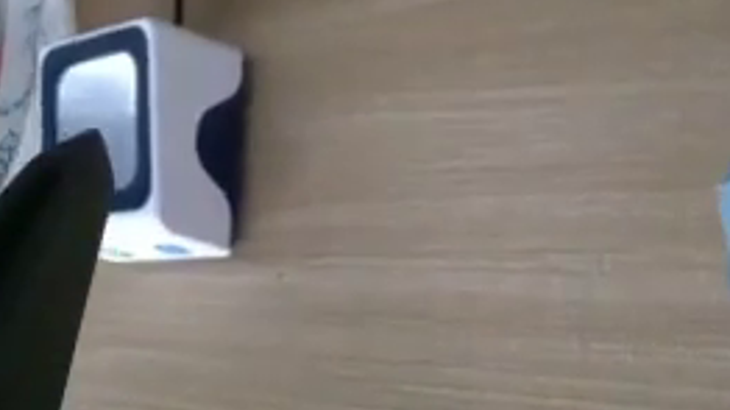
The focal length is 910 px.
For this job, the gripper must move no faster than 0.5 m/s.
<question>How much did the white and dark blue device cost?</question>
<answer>Can't tell from the photo.</answer>
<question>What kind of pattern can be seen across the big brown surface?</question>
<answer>It has a streaky, wood-grain pattern.</answer>
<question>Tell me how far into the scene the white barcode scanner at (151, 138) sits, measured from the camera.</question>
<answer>About 17.1 in.</answer>
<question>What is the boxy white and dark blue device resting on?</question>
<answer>It is resting on a brown surface that looks like wood.</answer>
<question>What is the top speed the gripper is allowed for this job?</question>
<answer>The gripper may move at up to 0.5 m/s.</answer>
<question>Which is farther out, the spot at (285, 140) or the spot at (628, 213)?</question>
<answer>The spot at (285, 140).</answer>
